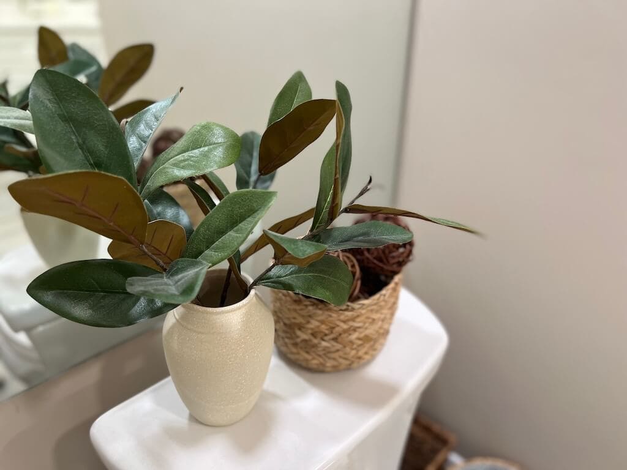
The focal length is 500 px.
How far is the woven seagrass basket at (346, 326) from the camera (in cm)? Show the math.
Opposite edges: (273, 316), (399, 300)
Physical size ≈ 15.2 cm
Apparent size = sqrt((399 - 273)^2 + (316 - 300)^2) = 127 px
Distance from the camera = focal length * physical size / apparent size = 500 * 15.2 / 127 = 59.8 cm
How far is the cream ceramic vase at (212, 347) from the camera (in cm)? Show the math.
Opposite edges: (218, 269), (218, 426)
Physical size ≈ 15.3 cm
Apparent size = 426 - 269 = 157 px
Distance from the camera = focal length * physical size / apparent size = 500 * 15.3 / 157 = 48.7 cm
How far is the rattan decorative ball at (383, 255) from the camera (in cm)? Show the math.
Opposite edges: (388, 215), (388, 282)
Physical size ≈ 8.5 cm
Apparent size = 282 - 215 = 67 px
Distance from the camera = focal length * physical size / apparent size = 500 * 8.5 / 67 = 63.4 cm
